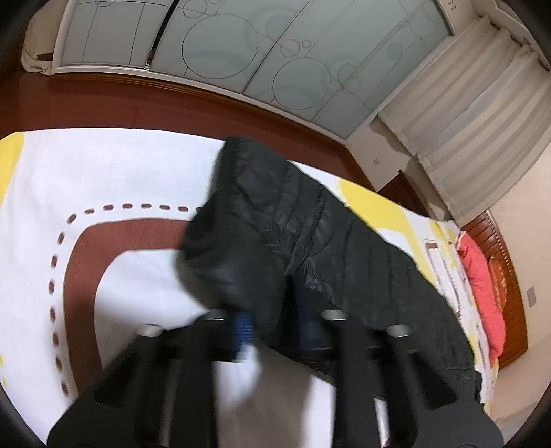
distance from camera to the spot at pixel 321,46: 108.8 cm.
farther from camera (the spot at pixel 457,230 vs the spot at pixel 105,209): The spot at pixel 457,230.
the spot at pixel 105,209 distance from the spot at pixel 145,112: 118.4 cm.
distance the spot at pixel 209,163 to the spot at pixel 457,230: 164.2 cm.
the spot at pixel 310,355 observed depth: 6.7 cm.
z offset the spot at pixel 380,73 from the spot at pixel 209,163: 119.9 cm.
